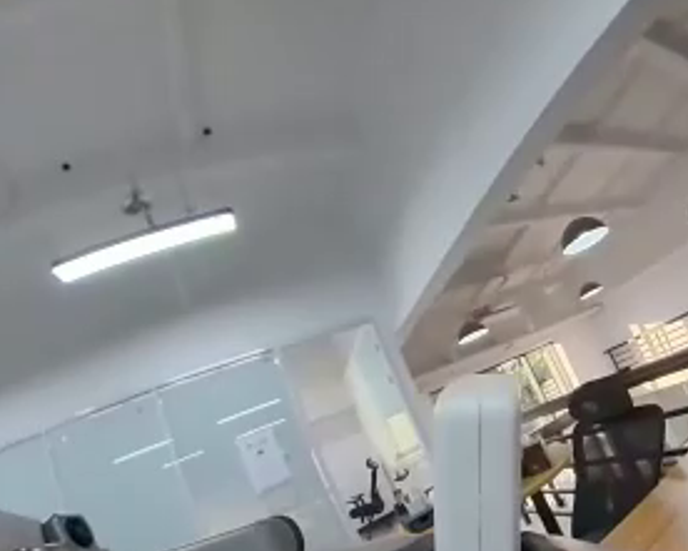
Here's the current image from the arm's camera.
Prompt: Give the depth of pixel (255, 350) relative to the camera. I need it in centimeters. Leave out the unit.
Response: 381

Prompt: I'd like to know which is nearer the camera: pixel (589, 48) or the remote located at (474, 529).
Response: remote located at (474, 529)

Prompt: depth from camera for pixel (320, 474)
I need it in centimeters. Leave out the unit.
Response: 332

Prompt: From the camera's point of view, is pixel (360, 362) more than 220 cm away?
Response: Yes.

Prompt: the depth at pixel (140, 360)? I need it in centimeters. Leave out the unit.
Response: 367

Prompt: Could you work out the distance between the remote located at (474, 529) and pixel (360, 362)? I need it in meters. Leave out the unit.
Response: 4.26

